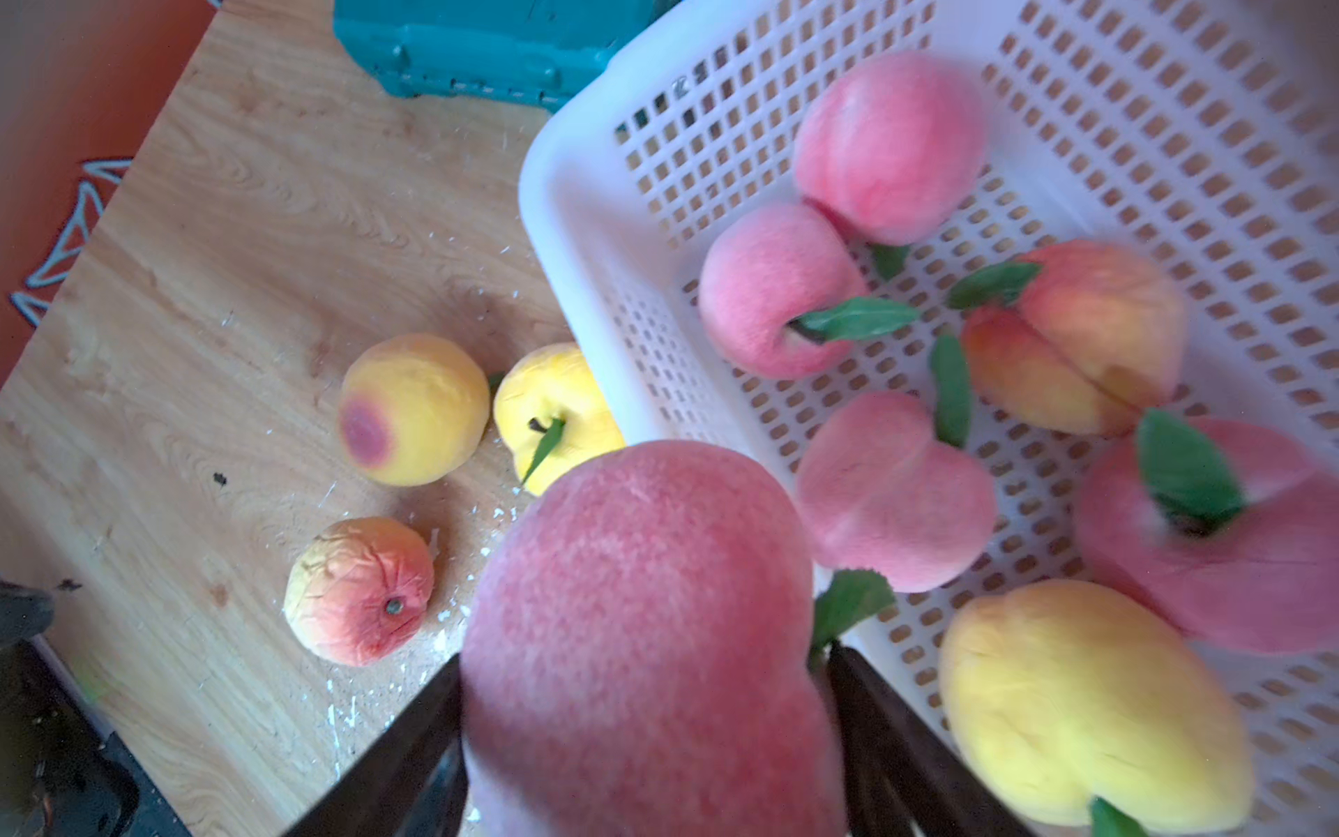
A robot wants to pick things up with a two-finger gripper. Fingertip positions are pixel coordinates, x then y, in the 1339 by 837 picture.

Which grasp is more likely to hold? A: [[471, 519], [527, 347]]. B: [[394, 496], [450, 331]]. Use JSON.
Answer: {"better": "B", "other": "misses"}

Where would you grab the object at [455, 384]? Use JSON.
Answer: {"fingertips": [[402, 498], [432, 327]]}

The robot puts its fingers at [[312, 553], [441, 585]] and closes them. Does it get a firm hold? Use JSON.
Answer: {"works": true}

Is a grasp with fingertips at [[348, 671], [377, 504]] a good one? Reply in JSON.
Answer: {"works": true}

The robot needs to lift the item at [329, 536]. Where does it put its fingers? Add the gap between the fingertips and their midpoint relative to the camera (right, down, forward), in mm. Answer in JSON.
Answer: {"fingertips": [[357, 673], [377, 504]], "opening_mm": 84, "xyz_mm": [-160, 92, 260]}

